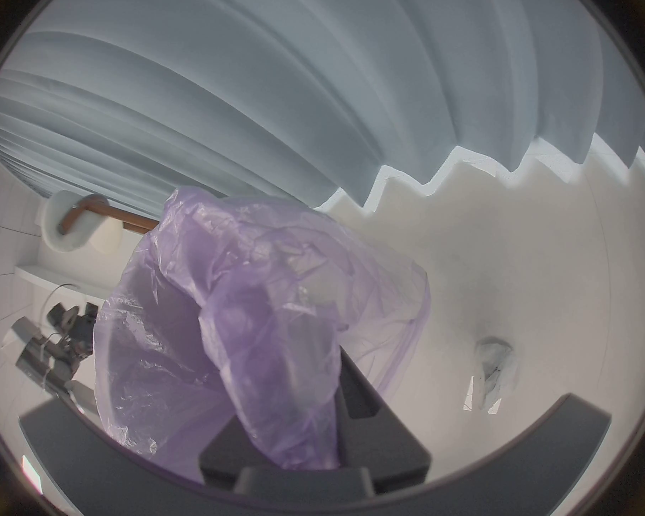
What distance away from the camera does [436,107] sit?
0.844ft

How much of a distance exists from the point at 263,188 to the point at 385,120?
404 mm

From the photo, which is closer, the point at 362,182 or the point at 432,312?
the point at 432,312

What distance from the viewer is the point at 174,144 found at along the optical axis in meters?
0.33

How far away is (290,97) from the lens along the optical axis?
272mm

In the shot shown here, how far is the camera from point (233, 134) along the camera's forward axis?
14.02 inches

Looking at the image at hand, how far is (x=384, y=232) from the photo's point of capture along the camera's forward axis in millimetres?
473

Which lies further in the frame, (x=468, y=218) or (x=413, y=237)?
(x=413, y=237)

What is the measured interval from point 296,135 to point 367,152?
21.5 cm

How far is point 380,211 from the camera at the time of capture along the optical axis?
0.49m

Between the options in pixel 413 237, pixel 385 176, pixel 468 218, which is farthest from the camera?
pixel 385 176

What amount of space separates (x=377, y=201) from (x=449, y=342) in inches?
15.64

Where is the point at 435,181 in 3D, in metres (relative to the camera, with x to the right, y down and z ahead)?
(0.282, -0.188, 0.394)

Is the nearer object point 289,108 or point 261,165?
point 289,108

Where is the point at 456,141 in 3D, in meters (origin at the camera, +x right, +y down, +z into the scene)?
(0.330, -0.282, 0.344)

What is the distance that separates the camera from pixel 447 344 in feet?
1.03

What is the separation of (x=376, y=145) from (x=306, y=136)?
0.643 feet

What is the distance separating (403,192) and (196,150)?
55.6cm

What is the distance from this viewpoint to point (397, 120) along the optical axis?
0.26m

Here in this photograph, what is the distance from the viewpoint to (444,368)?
29.8cm

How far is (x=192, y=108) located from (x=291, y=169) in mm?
302

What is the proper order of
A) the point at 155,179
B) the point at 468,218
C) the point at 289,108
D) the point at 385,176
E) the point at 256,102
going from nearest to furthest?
the point at 256,102, the point at 289,108, the point at 468,218, the point at 385,176, the point at 155,179

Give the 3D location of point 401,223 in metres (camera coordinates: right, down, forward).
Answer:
(0.203, -0.088, 0.444)
